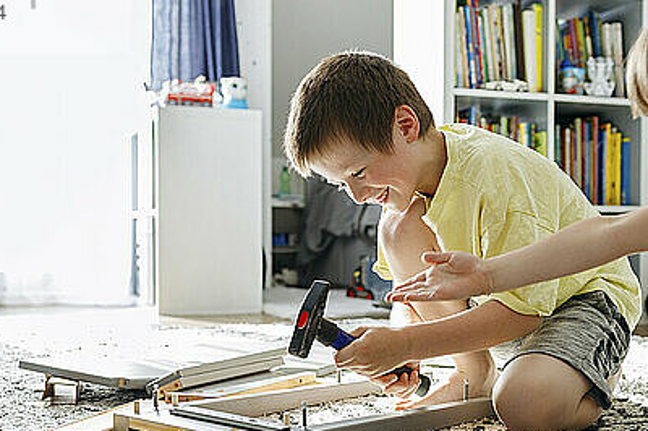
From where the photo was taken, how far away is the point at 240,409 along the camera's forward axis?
1145 mm

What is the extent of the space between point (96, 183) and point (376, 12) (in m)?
1.87

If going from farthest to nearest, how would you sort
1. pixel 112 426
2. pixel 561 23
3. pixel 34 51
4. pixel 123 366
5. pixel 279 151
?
pixel 279 151
pixel 34 51
pixel 561 23
pixel 123 366
pixel 112 426

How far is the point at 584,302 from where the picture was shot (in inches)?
47.0

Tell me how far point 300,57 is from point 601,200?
7.22 feet

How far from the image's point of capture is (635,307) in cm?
126

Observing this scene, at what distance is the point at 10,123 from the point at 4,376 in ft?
6.82

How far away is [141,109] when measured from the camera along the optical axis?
358cm

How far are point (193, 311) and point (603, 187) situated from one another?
1362mm

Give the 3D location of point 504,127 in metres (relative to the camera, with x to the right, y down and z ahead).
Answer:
(0.53, -0.26, 2.62)

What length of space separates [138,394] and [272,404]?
29 centimetres

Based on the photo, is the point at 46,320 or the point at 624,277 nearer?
the point at 624,277

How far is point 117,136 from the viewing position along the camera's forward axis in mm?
3548

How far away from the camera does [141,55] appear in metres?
3.64

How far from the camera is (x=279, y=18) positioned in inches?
175

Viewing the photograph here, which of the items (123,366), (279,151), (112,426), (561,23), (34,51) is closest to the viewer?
(112,426)

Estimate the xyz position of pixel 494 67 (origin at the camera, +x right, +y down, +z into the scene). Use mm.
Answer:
(493, -427, 2587)

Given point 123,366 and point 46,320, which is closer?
point 123,366

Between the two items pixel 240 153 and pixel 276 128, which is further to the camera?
pixel 276 128

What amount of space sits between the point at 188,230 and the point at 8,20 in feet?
3.89

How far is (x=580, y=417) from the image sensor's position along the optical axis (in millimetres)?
1070

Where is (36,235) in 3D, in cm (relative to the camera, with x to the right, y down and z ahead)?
(-109, 8, 347)

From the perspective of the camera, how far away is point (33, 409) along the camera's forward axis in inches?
50.0
